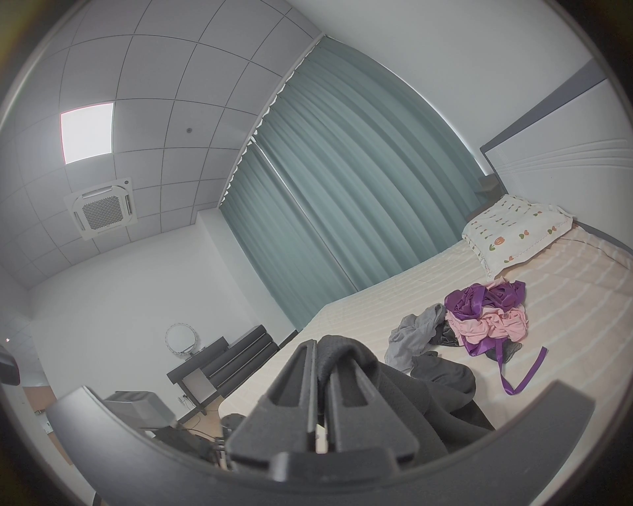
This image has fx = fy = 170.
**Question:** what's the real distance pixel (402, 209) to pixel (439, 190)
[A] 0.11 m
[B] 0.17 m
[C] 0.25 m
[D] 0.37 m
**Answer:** [D]

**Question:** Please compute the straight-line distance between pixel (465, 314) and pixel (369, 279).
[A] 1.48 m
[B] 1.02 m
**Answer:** [A]

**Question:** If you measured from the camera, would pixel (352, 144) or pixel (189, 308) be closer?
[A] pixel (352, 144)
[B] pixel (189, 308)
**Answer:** [A]

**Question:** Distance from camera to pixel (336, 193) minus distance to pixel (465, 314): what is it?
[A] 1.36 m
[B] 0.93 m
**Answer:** [A]

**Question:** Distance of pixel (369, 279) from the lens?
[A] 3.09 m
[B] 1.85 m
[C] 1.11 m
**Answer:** [B]

